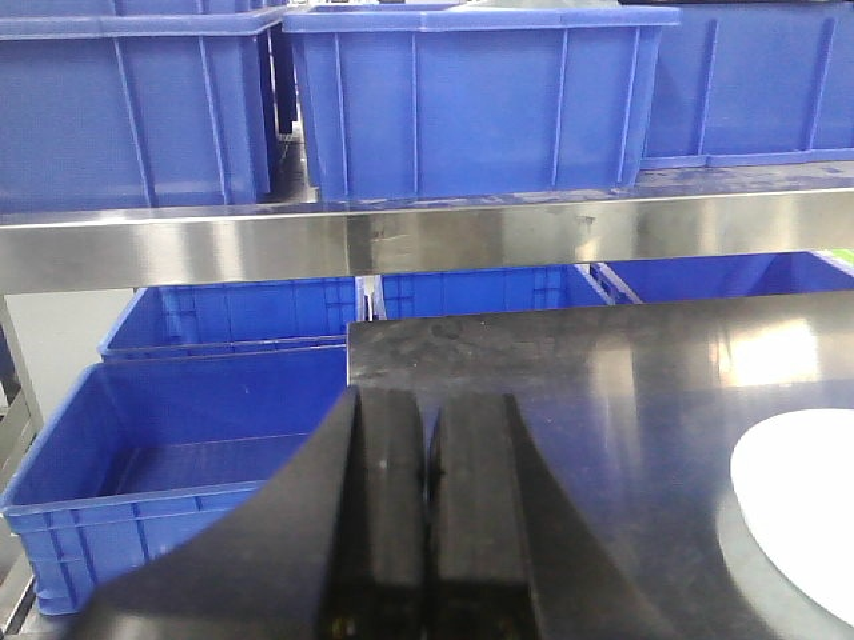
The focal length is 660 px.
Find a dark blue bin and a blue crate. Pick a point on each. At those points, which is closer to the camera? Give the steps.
Dark blue bin: pixel (754, 79), depth ~ 72.6 cm
Blue crate: pixel (485, 100), depth ~ 61.3 cm
Depths: 61.3 < 72.6
Closer to the camera: blue crate
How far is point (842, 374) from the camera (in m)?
0.506
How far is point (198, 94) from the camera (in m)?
0.554
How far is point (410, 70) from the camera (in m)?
0.593
